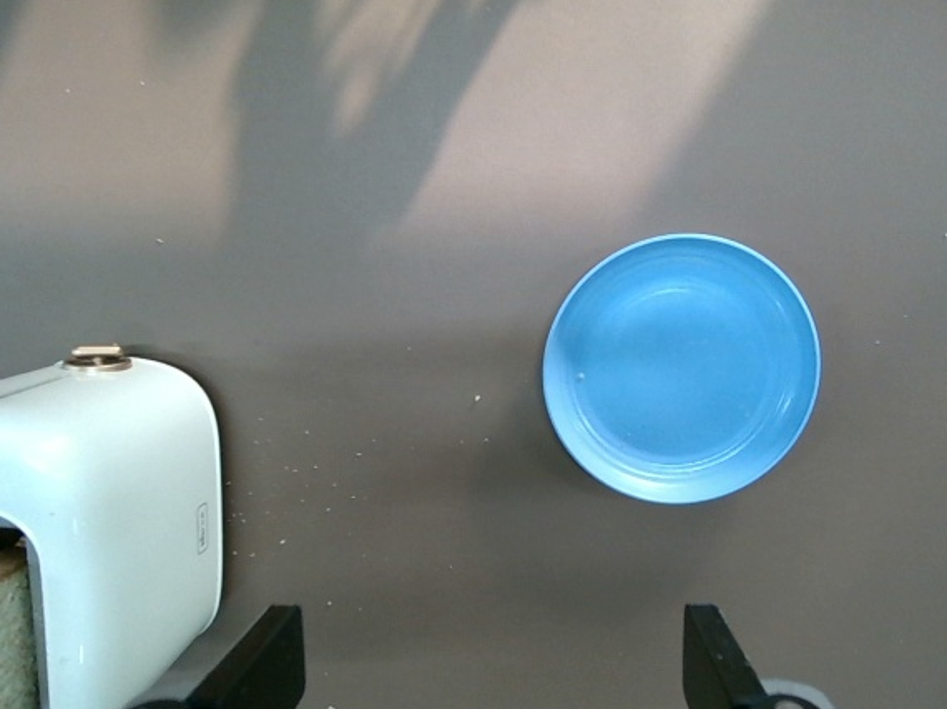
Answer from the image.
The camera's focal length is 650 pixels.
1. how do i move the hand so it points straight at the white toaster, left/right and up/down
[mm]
239 millimeters to the left, then 9 millimeters up
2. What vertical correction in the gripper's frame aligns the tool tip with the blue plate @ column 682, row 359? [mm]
45 millimeters up
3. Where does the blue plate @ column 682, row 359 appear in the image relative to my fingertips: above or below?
above
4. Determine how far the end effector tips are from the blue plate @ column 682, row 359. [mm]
approx. 345 millimeters
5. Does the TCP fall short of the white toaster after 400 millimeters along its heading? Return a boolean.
false
